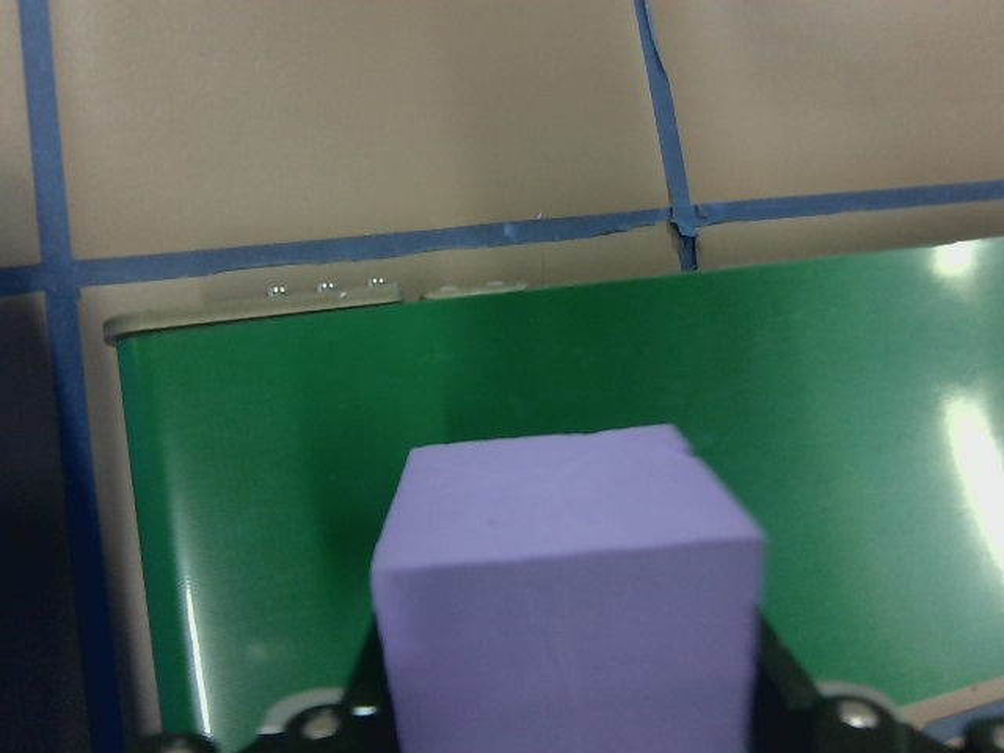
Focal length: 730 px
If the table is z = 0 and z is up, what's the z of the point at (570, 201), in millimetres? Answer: 0
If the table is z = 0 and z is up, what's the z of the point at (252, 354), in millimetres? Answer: 70
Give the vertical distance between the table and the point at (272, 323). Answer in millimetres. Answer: 70
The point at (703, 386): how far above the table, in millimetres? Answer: 70
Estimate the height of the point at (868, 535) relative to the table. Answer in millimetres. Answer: 69
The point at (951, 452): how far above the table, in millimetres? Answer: 69
